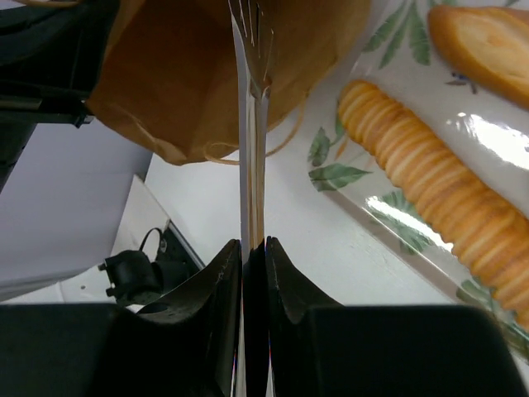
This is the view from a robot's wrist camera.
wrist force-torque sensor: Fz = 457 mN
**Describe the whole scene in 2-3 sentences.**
The black gripper fingers come in from the bottom, with a long, narrow metallic item running up the middle to fork-like tines. Golden bread in clear plastic with a green leaf print is on the right, and a brown bag with thin cord handles is at the top. There's a white surface below, with some black equipment off to the left.

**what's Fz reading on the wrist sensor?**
457 mN

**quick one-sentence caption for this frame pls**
A black gripper is over a white surface with a long, thin metallic item between its fingers, near a brown bag and some bread in clear plastic packaging.

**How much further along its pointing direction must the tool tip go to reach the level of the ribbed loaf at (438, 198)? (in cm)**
10.5

